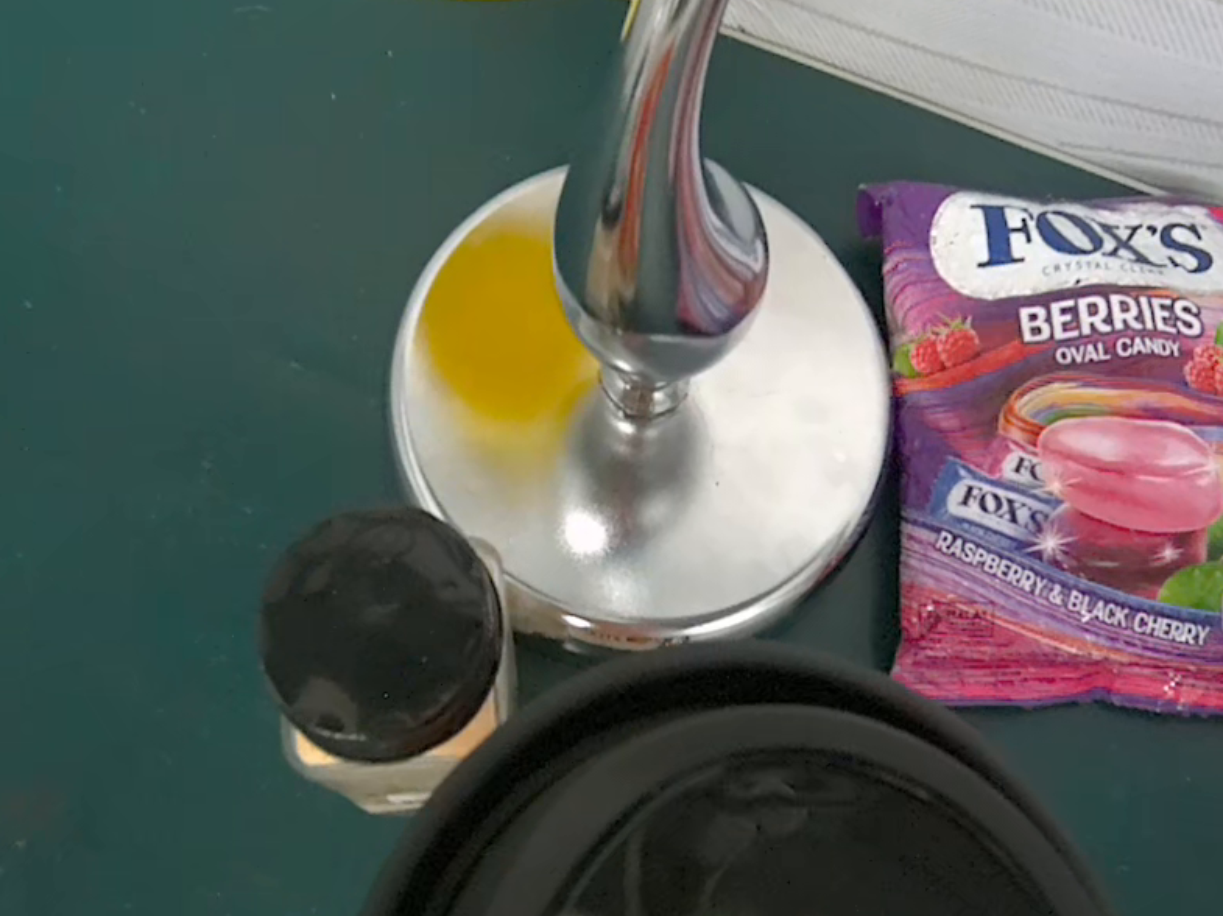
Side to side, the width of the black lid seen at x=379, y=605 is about 1.7 in.
